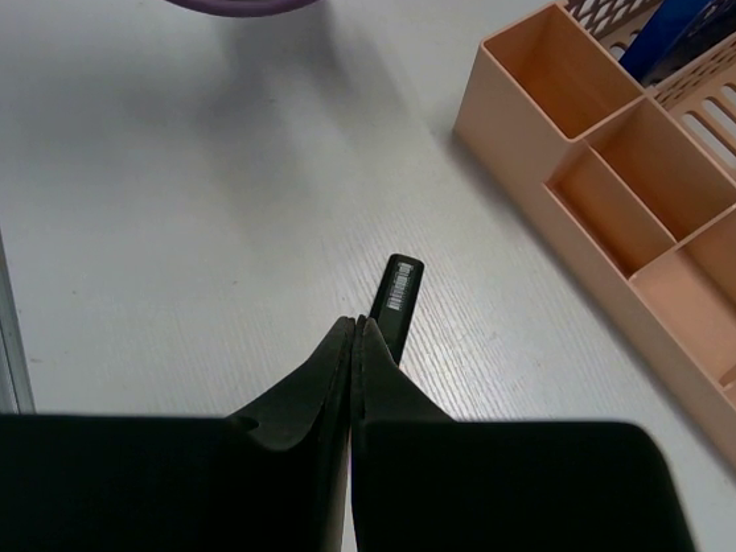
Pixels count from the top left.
- Pixel (645,104): less than 600 mm from camera?
[A] No
[B] Yes
- B
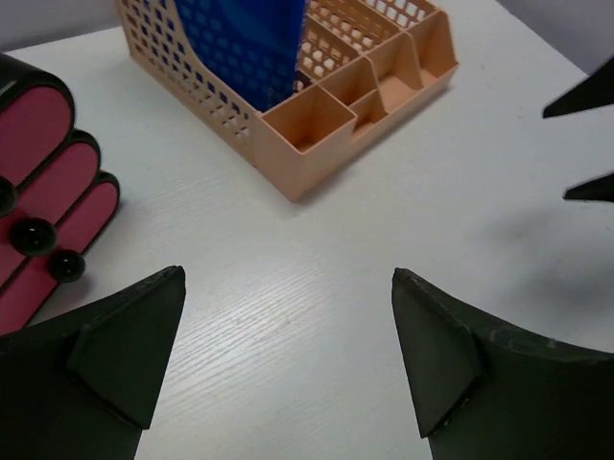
- Pixel (474,341): less than 61 mm from camera?
[A] Yes
[B] No
- B
